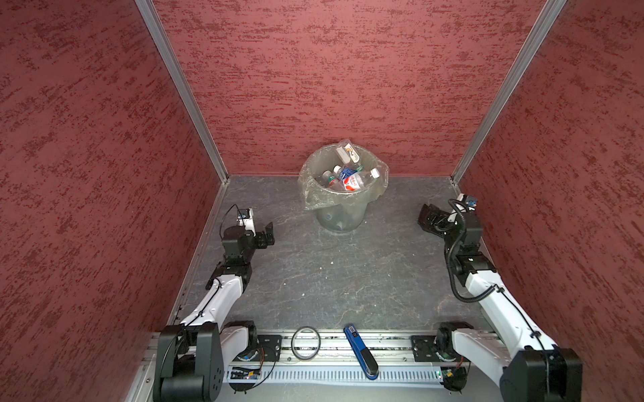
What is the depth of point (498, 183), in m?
0.97
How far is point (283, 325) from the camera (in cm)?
80.6
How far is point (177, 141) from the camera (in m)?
0.90
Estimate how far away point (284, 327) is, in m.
0.80
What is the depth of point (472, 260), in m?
0.59
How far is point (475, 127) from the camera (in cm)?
105.0
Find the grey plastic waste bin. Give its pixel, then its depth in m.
(340, 212), 0.916 m
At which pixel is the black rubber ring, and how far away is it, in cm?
(294, 335), 77.2 cm
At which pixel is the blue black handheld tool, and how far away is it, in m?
(367, 359), 0.725 m
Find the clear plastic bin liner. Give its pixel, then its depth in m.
(315, 194), 0.820 m
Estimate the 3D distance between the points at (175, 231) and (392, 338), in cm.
84.9
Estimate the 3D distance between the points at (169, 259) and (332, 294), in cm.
58.9
